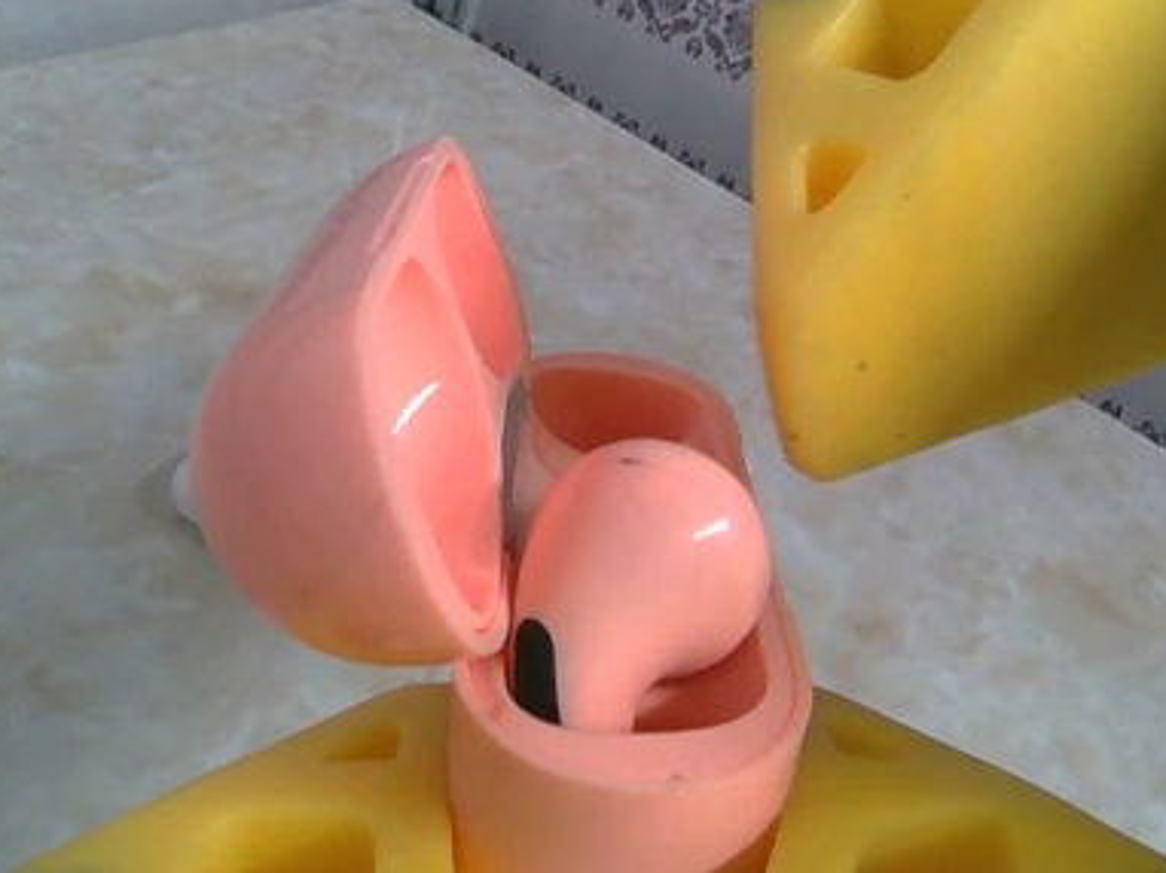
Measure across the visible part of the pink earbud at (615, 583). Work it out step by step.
True size ≈ 1.5 cm
Edge pixels: (524, 563), (759, 616)
Size in the image = √((759 − 524)² + (616 − 563)²) = 241 px
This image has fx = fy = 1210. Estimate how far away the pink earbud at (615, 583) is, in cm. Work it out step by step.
Depth = focal length × true size ÷ size in the image = 1210 × 1.5 ÷ 241 = 7.5 cm
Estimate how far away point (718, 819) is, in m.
0.064
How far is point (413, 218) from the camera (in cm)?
8.0
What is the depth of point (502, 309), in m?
0.099
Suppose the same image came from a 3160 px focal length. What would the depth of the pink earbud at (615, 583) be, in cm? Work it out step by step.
Depth = focal length × true size ÷ size in the image = 3160 × 1.5 ÷ 241 = 19.7 cm
